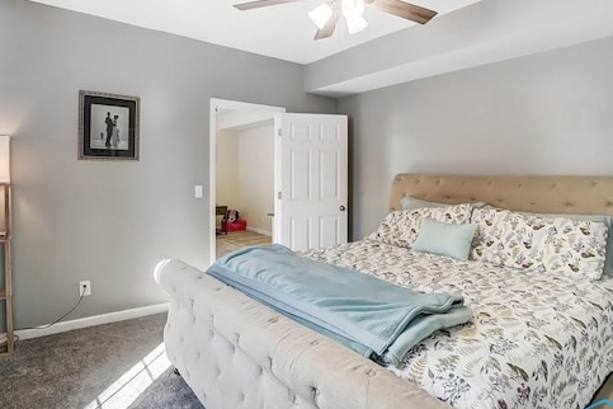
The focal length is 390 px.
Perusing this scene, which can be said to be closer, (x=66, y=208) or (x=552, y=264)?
(x=552, y=264)

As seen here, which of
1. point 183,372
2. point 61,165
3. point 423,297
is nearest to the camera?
point 423,297

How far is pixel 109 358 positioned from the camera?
270cm

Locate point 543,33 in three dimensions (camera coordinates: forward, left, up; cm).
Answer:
(257, -158, 114)

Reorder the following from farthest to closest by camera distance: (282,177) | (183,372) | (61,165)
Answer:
(282,177) > (61,165) > (183,372)

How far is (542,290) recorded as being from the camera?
81.1 inches

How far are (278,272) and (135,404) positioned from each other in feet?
3.53

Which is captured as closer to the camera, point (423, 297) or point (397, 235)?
point (423, 297)

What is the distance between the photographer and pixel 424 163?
386 centimetres

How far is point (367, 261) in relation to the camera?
107 inches

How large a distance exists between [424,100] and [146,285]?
3.11m

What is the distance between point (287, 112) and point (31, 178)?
2.42 metres

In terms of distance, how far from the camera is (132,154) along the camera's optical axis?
3373 mm

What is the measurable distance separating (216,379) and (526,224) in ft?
7.02

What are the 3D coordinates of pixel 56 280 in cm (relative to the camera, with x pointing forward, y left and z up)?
(311, 195, -59)

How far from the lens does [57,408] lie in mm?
2142

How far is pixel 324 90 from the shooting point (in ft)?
14.1

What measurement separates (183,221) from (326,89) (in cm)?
205

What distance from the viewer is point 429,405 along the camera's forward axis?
102 centimetres

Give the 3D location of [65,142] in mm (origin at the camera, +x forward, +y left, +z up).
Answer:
(3081, 1889, 486)

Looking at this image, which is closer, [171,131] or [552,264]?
[552,264]

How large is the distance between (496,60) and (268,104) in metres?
2.18

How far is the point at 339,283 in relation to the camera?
1.91m
